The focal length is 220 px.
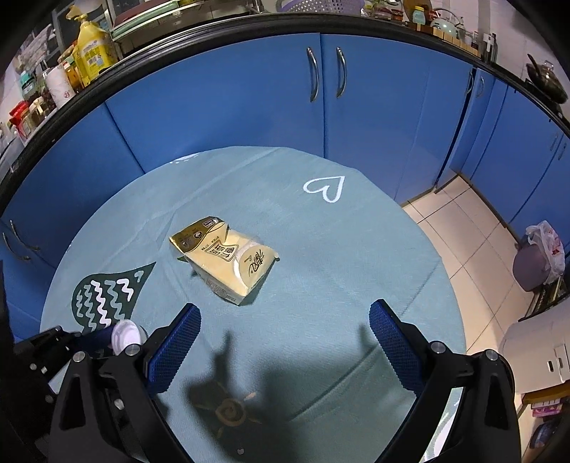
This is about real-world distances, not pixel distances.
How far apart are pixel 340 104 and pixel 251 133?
205mm

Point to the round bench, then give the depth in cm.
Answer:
(356, 271), 17.5 cm

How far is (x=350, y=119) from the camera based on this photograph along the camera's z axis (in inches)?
17.14

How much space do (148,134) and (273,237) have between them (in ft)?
0.926

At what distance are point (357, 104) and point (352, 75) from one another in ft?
0.258

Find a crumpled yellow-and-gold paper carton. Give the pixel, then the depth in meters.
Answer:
(225, 257), 0.166 meters

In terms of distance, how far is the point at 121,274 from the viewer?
0.653 feet

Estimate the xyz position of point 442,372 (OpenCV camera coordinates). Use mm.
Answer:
(54, 45, 50)

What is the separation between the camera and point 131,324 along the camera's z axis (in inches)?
6.02

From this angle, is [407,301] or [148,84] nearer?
[407,301]

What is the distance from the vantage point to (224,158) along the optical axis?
0.949ft

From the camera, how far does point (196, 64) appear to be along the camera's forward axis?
0.226 meters

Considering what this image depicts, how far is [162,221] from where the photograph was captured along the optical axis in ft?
0.767

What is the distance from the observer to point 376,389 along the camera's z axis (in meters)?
0.119

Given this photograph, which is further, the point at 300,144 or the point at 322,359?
the point at 300,144

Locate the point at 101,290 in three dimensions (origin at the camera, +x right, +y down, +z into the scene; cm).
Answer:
(-21.9, 5.8, 18.9)

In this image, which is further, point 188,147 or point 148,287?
point 188,147

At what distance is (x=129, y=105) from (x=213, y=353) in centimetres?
35.3

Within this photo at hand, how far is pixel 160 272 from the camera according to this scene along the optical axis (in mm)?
195
